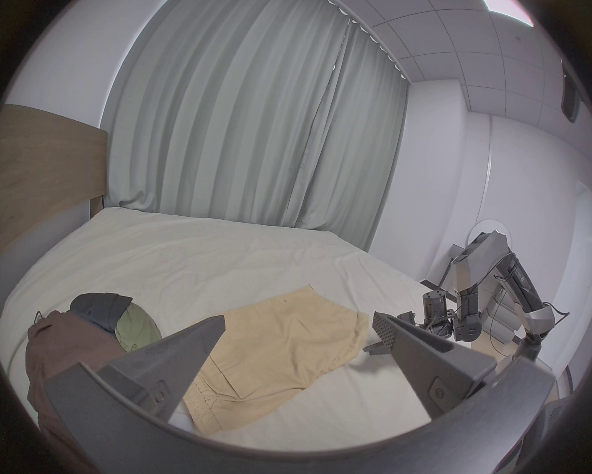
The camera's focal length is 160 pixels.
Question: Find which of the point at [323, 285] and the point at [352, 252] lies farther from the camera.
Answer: I think the point at [352, 252].

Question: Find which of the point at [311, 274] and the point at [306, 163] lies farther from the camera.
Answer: I think the point at [306, 163].

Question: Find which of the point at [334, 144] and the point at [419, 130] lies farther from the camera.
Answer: I think the point at [419, 130].

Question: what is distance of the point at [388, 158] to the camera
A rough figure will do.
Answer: It's roughly 1.7 m from the lens.

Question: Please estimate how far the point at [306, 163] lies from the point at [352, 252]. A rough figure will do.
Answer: Just about 0.8 m.

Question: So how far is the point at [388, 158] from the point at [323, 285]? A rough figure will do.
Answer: Somewhere around 2.0 m.

